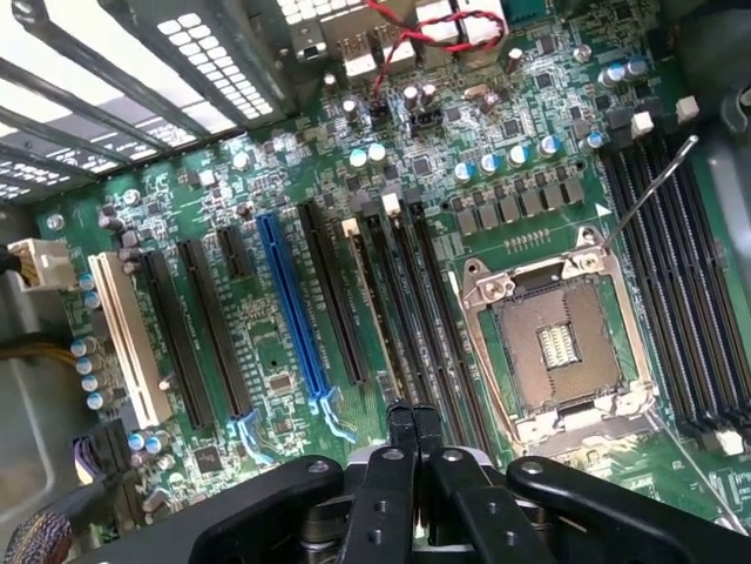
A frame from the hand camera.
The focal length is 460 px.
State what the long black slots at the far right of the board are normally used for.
They are normally used to hold memory modules.

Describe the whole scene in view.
A green circuit board is mounted inside a metal computer case, with rows of long slots, an open processor socket and many small components. A black gripper reaches in from the bottom edge with its fingertips together. Cables and connectors are visible around the edges, and light comes through the vented panel at the upper left.

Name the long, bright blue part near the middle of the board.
An expansion card slot.

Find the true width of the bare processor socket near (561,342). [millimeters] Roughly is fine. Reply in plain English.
Around 78 mm across.

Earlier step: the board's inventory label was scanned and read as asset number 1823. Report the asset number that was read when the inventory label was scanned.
The asset number read from the label was 1823.

